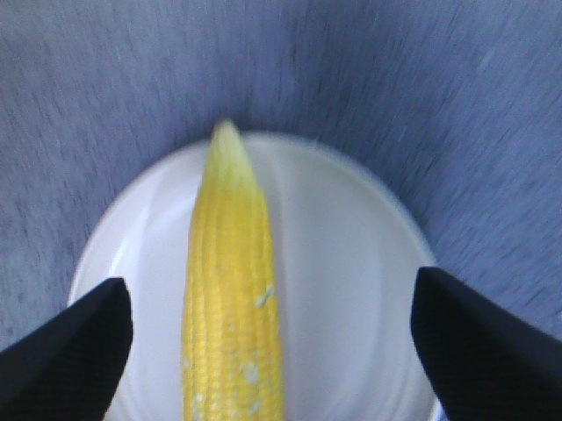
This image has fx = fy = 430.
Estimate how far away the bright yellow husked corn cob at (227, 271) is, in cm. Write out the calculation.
True size ≈ 4.0 cm
Edges: (188, 272), (273, 270)
Size in the image = √((273 - 188)² + (272 - 270)²) = 85 px
Distance from the camera = focal length · true size / size in the image = 430 · 4.0 / 85 = 20.2 cm
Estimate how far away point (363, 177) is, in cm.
22.3
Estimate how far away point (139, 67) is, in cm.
28.2
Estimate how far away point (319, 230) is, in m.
0.239
